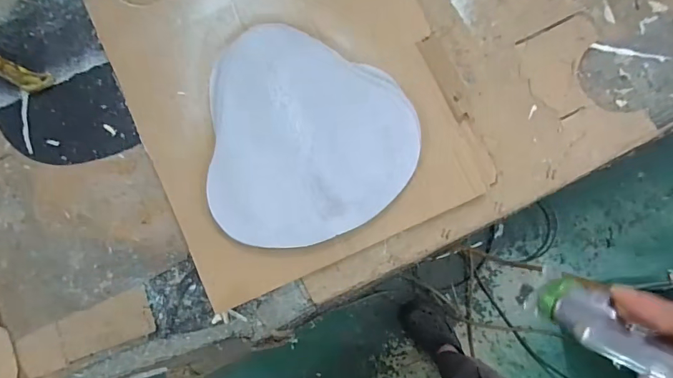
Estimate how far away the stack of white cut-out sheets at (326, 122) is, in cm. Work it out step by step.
Endpoints: (290, 25), (290, 249)
True span ≈ 35.7 cm
Apparent span = 249 − 25 = 224 px
Focal length ≈ 420 px
Depth = focal length × true span ÷ apparent span = 420 × 35.7 ÷ 224 = 66.9 cm
